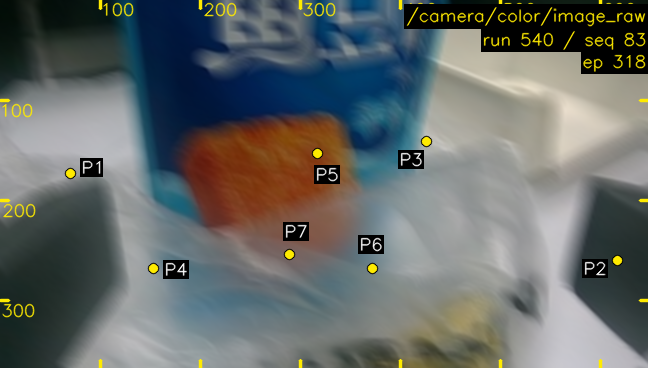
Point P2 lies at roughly 7.4 centimetres from the camera.
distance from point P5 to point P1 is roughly 9.7 centimetres
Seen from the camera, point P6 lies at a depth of 17.7 centimetres.
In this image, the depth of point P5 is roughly 20.3 centimetres.
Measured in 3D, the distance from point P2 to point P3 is 25.9 centimetres.
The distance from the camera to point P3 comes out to 32.8 centimetres.
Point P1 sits 15.8 centimetres from the camera.
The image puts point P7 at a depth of 15.5 centimetres.
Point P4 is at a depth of 14.9 centimetres.
